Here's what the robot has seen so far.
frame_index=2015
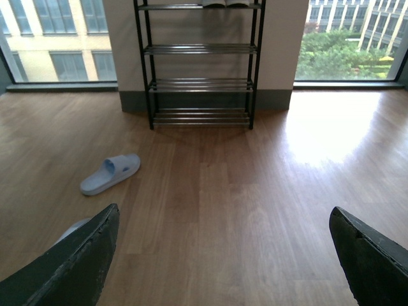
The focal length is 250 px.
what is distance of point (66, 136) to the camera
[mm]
1174mm
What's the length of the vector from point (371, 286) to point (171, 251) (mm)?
641mm
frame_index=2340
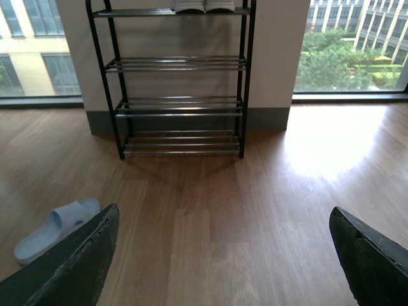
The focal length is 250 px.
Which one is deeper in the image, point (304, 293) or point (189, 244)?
point (189, 244)
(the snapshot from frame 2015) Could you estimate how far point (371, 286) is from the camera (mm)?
77mm
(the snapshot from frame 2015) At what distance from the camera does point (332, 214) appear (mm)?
98mm
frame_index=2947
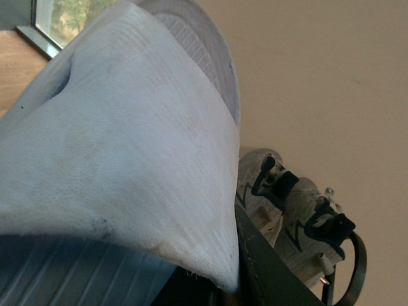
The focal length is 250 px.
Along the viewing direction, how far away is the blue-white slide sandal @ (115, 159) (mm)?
60mm
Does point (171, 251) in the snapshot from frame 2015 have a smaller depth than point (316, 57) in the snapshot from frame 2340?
yes
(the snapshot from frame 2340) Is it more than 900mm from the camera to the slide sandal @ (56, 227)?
no
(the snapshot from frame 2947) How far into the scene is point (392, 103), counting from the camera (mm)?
370mm
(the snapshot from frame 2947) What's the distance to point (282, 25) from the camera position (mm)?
396mm
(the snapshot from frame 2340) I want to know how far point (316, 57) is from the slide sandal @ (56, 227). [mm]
1522mm
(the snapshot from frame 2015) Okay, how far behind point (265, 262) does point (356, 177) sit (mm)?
278mm
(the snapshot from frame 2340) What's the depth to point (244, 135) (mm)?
985mm
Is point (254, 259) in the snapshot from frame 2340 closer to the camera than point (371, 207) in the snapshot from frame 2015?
yes
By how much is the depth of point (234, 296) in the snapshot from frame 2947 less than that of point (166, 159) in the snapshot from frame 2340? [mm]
960mm
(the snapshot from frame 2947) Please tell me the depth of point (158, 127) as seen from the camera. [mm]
67mm
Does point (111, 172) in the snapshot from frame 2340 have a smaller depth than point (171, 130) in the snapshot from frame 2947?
no
